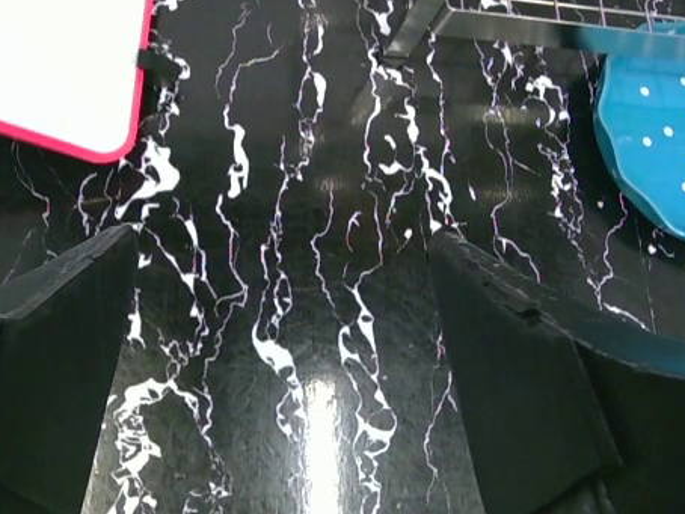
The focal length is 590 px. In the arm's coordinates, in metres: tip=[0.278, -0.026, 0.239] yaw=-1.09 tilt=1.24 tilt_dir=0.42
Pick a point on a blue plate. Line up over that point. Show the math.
Blue plate: pixel (682, 127)
Going straight down, the gripper lands at: (224, 335)
Gap right in the image ≈ 0.352 m
Gap up in the image ≈ 0.165 m
Image right, in the arm's axes = (cos(yaw), sin(yaw)) = (cos(-1.09), sin(-1.09)) = (0.462, -0.887)
Image up, in the arm's axes = (-sin(yaw), cos(yaw)) = (0.887, 0.462)
Move = gap right * image right + gap up * image up = 0.352 * (0.462, -0.887) + 0.165 * (0.887, 0.462) = (0.309, -0.236) m
New position = tip + move = (0.278, -0.026) + (0.309, -0.236) = (0.587, -0.262) m
Length of the move = sqrt(0.309^2 + (-0.236)^2) = 0.389 m
Lined up before moving (within 0.02 m)? 0.389 >= 0.02, so no
